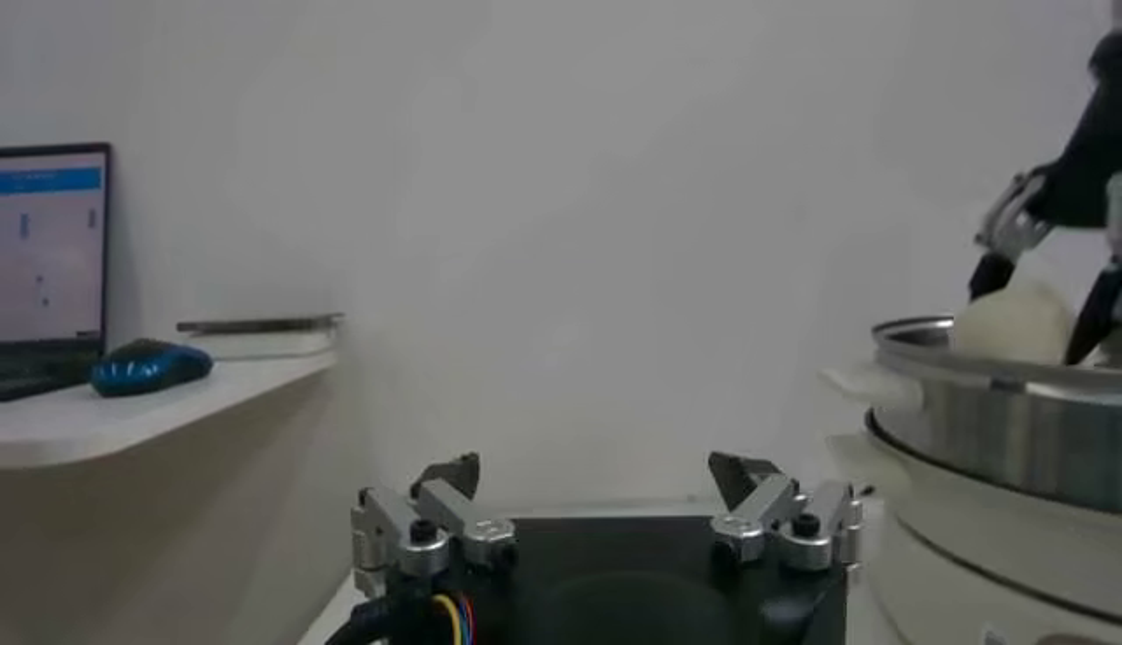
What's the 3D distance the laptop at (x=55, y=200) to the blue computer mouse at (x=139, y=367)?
around 36.4 cm

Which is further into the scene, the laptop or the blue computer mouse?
the laptop

